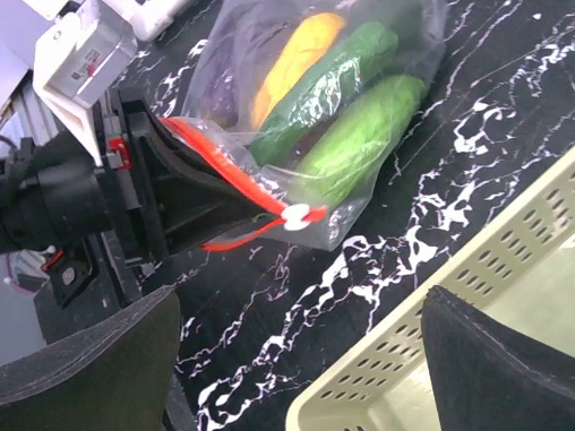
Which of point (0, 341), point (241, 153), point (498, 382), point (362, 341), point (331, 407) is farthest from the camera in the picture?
point (0, 341)

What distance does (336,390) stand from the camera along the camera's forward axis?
0.282 m

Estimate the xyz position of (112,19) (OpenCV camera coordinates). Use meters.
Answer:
(-0.084, -0.094, 0.241)

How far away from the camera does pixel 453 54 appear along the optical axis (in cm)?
37.3

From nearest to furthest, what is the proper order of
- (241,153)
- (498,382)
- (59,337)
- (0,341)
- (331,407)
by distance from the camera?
(498,382) < (331,407) < (241,153) < (59,337) < (0,341)

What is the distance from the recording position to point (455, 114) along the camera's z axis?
35.8cm

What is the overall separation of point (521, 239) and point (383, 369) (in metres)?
0.113

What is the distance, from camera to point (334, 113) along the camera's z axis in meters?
0.347

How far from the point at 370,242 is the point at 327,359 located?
0.305ft

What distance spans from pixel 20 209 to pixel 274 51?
230 mm

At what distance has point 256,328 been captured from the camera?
1.337 ft

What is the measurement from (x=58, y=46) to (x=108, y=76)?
0.079 ft

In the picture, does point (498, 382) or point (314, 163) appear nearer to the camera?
point (498, 382)

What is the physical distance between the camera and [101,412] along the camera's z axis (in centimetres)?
9.1

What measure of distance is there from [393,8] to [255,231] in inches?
7.23

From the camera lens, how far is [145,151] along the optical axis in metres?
0.279

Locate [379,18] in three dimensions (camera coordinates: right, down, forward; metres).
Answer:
(0.065, -0.138, 0.345)

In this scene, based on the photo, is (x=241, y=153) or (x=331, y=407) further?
(x=241, y=153)

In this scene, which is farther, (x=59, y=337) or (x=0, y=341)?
(x=0, y=341)

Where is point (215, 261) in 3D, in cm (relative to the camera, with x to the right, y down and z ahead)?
(-6.6, 4.3, 45.6)

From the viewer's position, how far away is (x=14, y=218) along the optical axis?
27.9cm

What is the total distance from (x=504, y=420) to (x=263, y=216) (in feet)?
0.856

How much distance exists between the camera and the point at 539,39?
1.106 feet
